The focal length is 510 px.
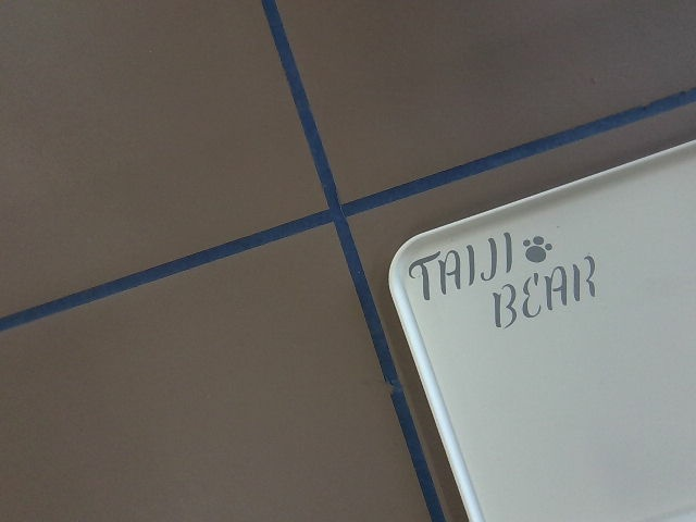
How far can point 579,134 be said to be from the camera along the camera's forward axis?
0.366 meters

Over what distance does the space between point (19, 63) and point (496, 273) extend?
0.393 metres

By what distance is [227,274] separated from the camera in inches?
14.95

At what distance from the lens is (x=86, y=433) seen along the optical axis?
1.271 ft

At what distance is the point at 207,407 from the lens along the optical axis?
1.255ft

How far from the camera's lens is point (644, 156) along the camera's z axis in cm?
36.4

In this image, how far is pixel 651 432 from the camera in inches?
14.41

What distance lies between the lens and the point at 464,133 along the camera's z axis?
37.0 cm

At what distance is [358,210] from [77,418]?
26.7 centimetres

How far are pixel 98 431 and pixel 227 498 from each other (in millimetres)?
112

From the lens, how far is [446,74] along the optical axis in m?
0.369

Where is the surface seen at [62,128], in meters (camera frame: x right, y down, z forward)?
(-0.217, -0.103, 0.383)

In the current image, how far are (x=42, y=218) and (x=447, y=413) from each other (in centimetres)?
33.9

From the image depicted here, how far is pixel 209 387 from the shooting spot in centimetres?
38.2

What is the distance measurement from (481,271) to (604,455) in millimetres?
161

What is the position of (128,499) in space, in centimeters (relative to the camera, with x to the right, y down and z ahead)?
(-16.9, 18.1, 38.7)

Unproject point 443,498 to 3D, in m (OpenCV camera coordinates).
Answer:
(0.070, 0.174, 0.375)

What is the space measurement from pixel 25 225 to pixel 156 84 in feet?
0.484
